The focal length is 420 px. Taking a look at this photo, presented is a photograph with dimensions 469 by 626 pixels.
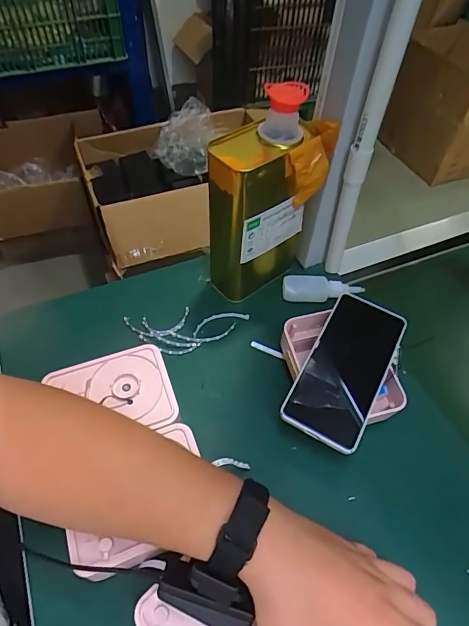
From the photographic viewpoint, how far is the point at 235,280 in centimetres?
52.1

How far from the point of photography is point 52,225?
140.2 cm

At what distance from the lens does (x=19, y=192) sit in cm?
133.4

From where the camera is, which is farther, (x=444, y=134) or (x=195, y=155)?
(x=444, y=134)

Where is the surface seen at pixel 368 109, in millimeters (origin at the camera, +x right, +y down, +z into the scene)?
(126, -191, 391)

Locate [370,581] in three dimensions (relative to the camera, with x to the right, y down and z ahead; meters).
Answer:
(0.095, 0.187, 0.290)

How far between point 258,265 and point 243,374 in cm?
17.5

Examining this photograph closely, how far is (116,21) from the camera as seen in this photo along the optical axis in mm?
1188

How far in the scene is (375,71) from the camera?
367 mm

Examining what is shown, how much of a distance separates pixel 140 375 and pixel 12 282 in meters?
1.336

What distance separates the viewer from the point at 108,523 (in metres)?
0.306

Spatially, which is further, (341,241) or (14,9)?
(14,9)

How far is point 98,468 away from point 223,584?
0.120 metres

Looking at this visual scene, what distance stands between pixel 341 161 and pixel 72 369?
35.9 cm

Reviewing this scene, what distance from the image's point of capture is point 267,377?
491mm

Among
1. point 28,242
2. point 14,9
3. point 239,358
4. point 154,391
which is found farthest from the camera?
point 28,242

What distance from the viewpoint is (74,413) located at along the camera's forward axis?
33.8 cm

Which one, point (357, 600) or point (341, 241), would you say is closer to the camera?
point (357, 600)

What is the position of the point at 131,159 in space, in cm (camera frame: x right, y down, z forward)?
(-34.9, -51.7, 140.4)

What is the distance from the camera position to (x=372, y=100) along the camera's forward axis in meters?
0.384

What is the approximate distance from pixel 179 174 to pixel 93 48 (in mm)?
430

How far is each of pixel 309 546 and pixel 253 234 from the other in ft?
1.000

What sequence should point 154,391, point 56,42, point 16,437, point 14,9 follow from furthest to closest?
point 56,42 → point 14,9 → point 154,391 → point 16,437
